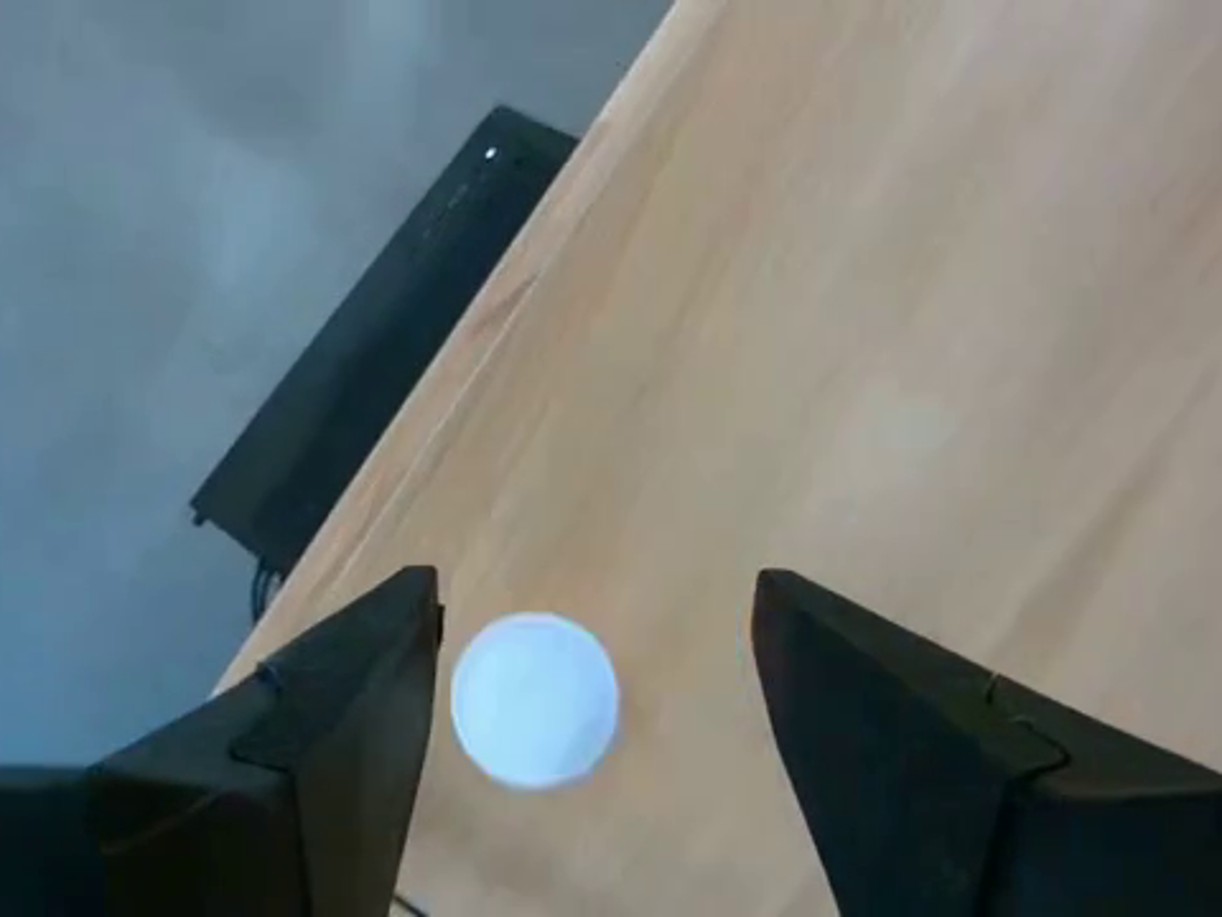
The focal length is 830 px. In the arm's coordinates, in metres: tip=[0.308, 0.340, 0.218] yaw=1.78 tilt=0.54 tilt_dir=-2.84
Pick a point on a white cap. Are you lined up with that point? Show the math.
White cap: pixel (535, 678)
Where the gripper would land: (603, 614)
Gap right in the image ≈ -0.011 m
Gap up in the image ≈ -0.010 m
Image right, in the arm's axes = (cos(yaw), sin(yaw)) = (cos(1.78), sin(1.78)) = (-0.208, 0.978)
Image up, in the arm's axes = (-sin(yaw), cos(yaw)) = (-0.978, -0.208)
Move = gap right × image right + gap up × image up = -0.011 × (-0.208, 0.978) + (-0.010) × (-0.978, -0.208) = (0.012, -0.009) m
Goal = tip + move = (0.308, 0.340) + (0.012, -0.009) = (0.320, 0.331) m
Distance to move = √(0.012² + (-0.009)²) = 0.015 m
Lined up (within 0.02 m)? 0.015 < 0.02, so yes
